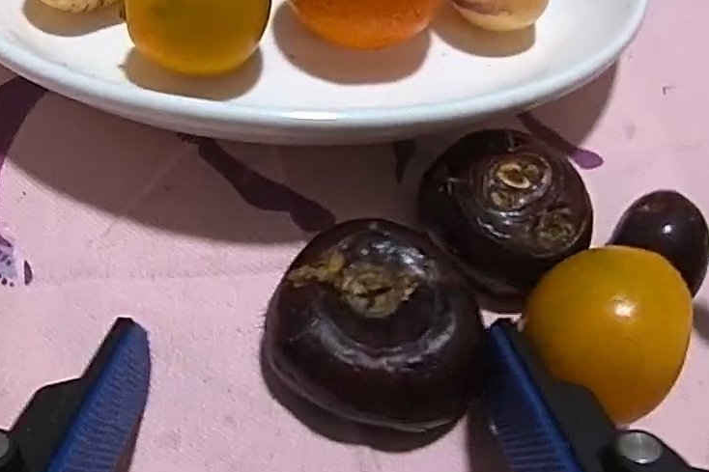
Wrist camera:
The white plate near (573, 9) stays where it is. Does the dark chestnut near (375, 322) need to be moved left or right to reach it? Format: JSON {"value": "right"}
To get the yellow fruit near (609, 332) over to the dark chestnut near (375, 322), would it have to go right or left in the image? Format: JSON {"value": "left"}
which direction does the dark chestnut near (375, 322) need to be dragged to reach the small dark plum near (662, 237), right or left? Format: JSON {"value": "right"}
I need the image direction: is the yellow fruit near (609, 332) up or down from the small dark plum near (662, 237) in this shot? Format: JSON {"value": "down"}
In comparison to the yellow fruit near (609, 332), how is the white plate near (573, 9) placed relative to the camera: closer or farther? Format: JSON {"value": "farther"}
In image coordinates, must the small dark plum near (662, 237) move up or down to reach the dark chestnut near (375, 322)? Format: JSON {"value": "down"}
